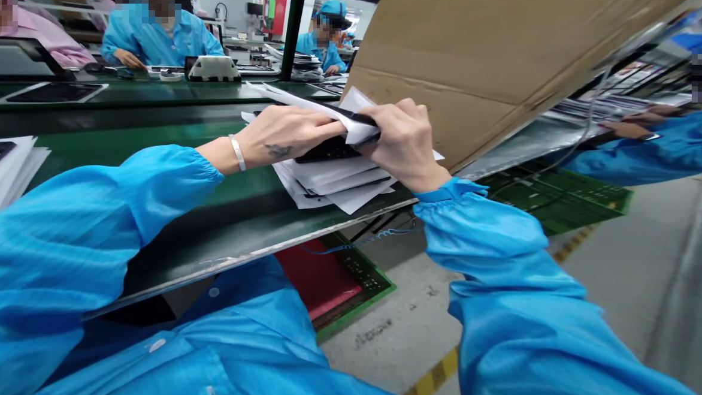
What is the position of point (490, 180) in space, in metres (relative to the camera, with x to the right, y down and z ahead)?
(0.742, -0.138, 1.478)

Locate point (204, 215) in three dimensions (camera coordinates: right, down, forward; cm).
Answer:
(-20.6, 3.8, 22.6)

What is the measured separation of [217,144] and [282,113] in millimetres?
78

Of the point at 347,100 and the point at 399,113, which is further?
the point at 347,100

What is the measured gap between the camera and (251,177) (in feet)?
1.023

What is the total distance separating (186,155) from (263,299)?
0.369 metres

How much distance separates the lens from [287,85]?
956 millimetres

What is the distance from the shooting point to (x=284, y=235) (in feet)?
0.858

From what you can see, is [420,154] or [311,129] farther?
[420,154]

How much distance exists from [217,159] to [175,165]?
0.051m

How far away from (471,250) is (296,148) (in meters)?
0.255

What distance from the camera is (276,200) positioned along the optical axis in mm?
300

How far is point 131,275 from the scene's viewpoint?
0.139 meters

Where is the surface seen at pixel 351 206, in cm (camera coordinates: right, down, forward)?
(-0.2, 1.9, 34.3)

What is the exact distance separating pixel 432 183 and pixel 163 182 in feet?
0.979

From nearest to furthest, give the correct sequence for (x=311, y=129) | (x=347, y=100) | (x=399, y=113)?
(x=311, y=129)
(x=399, y=113)
(x=347, y=100)

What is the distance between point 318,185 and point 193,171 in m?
0.165

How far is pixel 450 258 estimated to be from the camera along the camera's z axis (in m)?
0.342

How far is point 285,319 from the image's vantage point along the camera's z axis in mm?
320

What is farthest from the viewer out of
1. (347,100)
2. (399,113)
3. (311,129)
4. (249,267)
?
(347,100)

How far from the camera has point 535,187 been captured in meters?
1.486

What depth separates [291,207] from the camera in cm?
30.9
